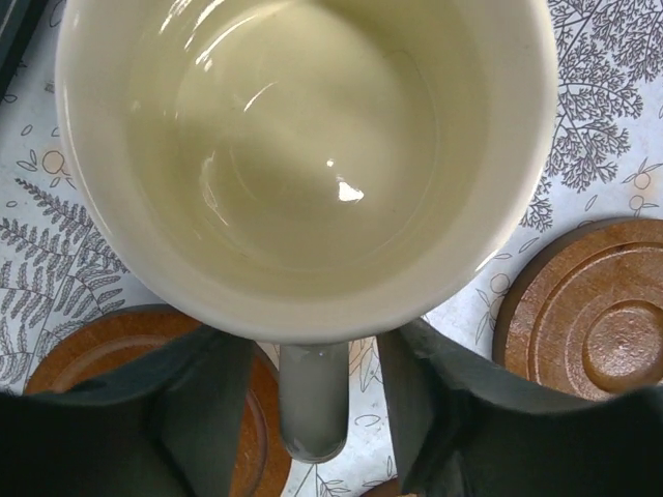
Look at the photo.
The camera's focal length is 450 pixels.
1. Need depth of the cream-yellow cup at pixel (x=305, y=155) from the camera. (in cm)
10.3
2. What's the extra depth of pixel (x=63, y=170) beyond pixel (x=423, y=85), in cm?
7.0
3. Where along the depth axis is pixel (x=563, y=30), counting from the camera, in cm?
17.4
4. Can you tell how far pixel (x=256, y=300) is from the camera, in cm?
8.4
5. Camera distance of pixel (x=511, y=284), in cm?
18.6
6. Which sits in front relative to the camera, pixel (x=500, y=186) or pixel (x=596, y=133)?
pixel (x=500, y=186)
7. Determine the distance from pixel (x=423, y=85) to the cream-yellow cup at pixel (x=305, y=155). (in cm)
3.0
